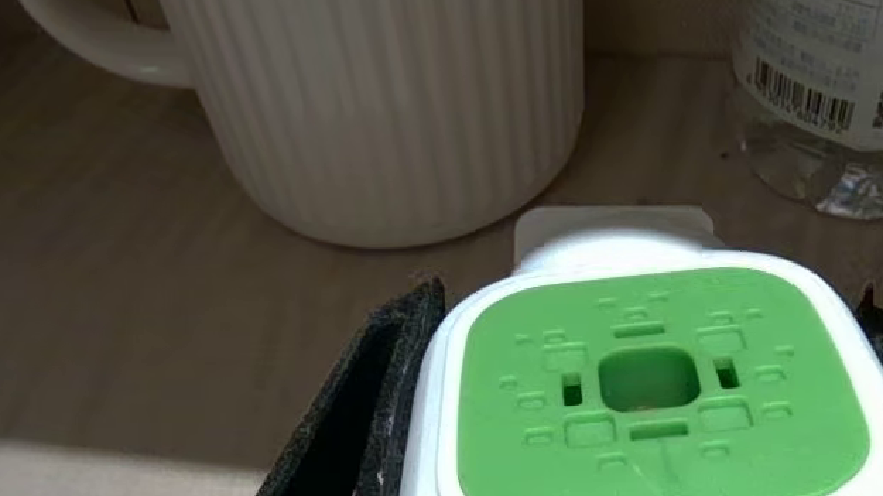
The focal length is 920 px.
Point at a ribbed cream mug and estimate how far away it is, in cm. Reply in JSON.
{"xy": [369, 26], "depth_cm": 17.1}
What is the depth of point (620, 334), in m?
0.086
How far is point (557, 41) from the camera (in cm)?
19.9
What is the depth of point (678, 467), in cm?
7.3
